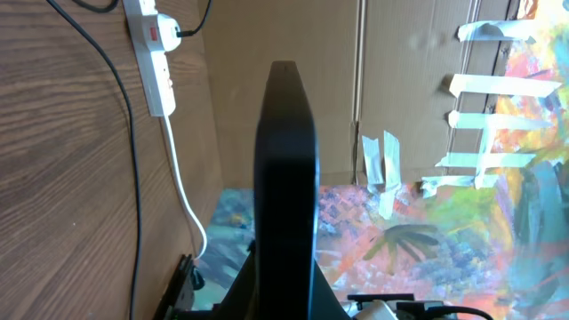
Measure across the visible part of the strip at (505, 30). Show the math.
Real size ~ 22.7 cm
Edge pixels: (458, 31), (534, 30)
Apparent size = sqrt((534 - 458)**2 + (31 - 30)**2) = 76 px
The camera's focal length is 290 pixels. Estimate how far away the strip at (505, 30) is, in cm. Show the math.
Depth = focal length * real size / apparent size = 290 * 22.7 / 76 = 86.6 cm
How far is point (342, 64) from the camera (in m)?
0.841
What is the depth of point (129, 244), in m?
0.393
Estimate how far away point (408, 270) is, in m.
1.183
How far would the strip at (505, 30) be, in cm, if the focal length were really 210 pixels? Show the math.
Depth = focal length * real size / apparent size = 210 * 22.7 / 76 = 62.7 cm
